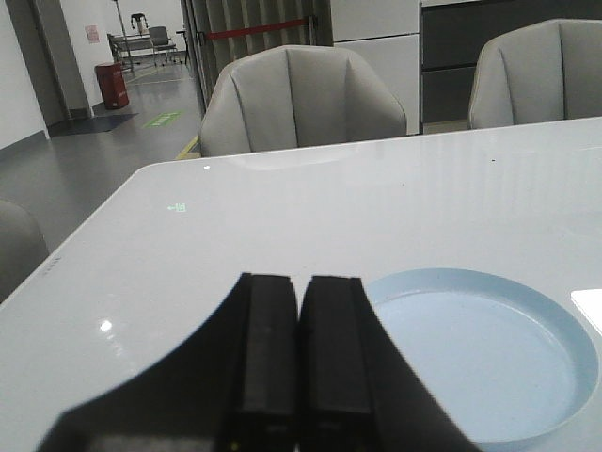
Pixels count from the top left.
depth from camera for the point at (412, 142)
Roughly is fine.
The camera sees the point at (412, 142) at a depth of 85 centimetres.
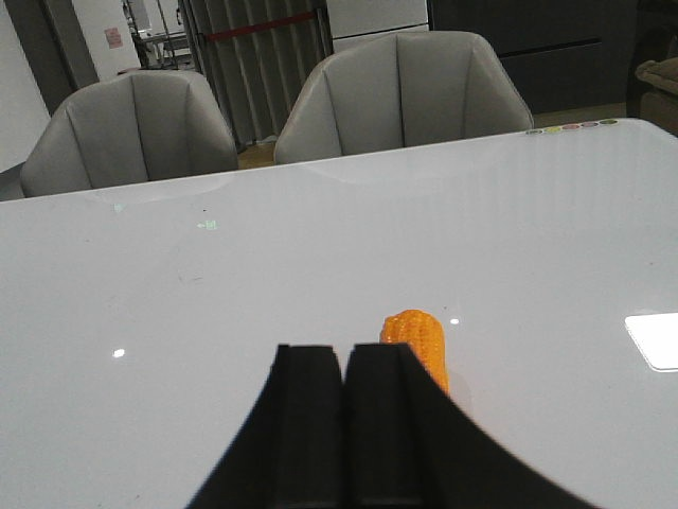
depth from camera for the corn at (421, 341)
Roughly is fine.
The camera sees the corn at (421, 341) at a depth of 34 centimetres.
